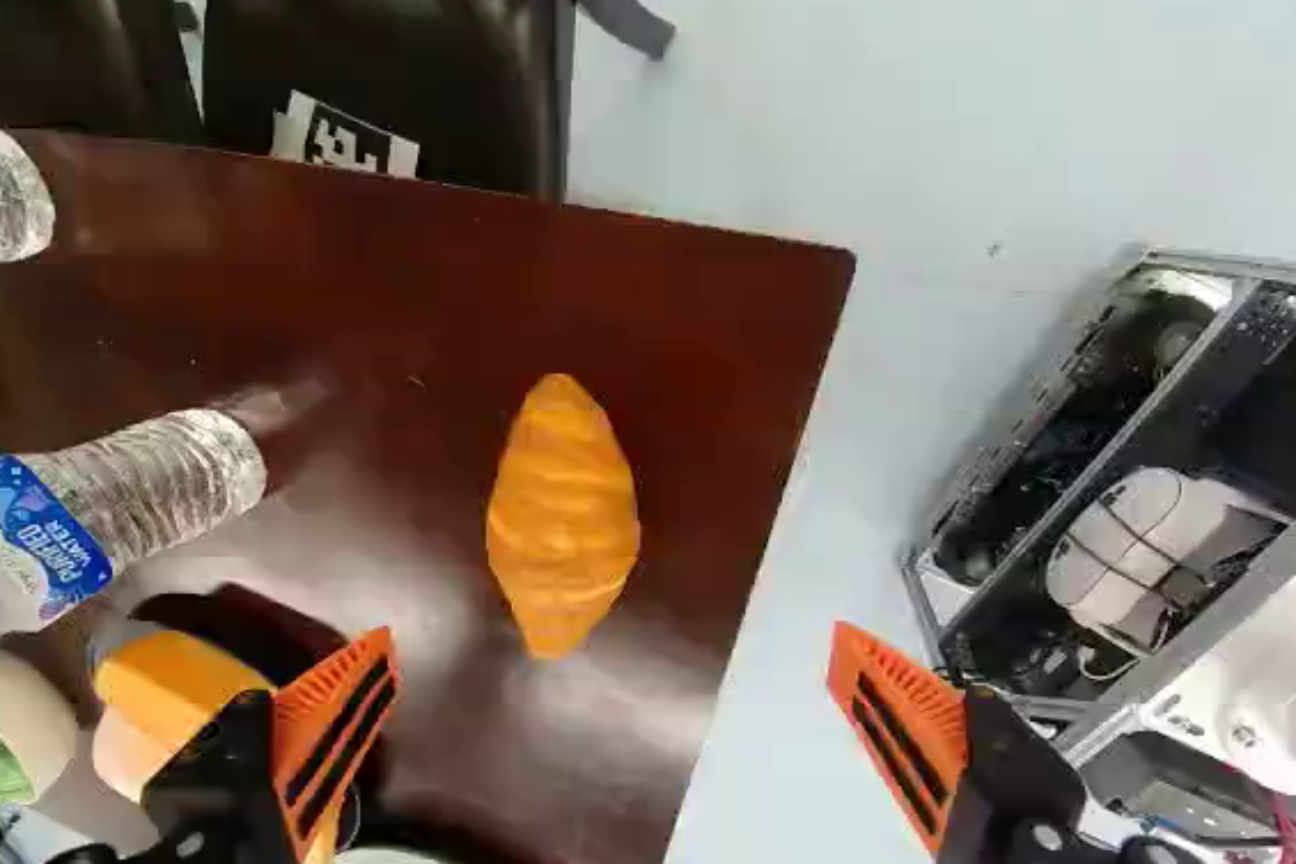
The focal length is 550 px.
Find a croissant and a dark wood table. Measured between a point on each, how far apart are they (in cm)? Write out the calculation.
Croissant: pixel (560, 516), depth ~ 22.8 cm
Dark wood table: pixel (728, 344), depth ~ 22.0 cm
Difference in the image plane ~ 9.7 cm
Depth difference = 22.8 - 22.0 = 0.8 cm
Distance = sqrt(difference in the image plane**2 + depth difference**2) = sqrt(9.7**2 + 0.8**2) = 9.7 cm
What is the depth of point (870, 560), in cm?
104.6
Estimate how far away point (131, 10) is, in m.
0.567
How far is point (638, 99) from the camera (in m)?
0.819
